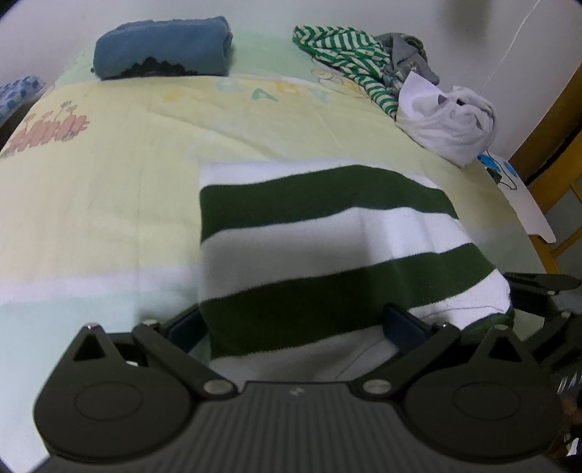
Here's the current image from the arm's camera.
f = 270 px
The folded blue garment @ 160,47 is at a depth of 24 cm.
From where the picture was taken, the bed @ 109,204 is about 16 cm away.
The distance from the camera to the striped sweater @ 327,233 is 14 cm.
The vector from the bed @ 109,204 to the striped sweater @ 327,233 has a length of 16 cm.
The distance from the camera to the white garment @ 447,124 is 32 cm.
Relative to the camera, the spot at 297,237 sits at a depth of 13 cm.
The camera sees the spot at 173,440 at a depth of 4 cm.
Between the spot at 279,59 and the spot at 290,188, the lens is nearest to the spot at 290,188.
